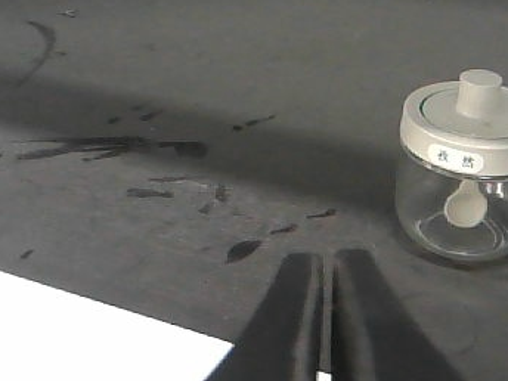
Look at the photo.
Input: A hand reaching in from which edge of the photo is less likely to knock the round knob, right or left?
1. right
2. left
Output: 2.
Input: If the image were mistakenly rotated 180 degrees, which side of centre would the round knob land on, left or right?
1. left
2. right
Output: 1.
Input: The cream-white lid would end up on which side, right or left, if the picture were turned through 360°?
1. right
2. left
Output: 1.
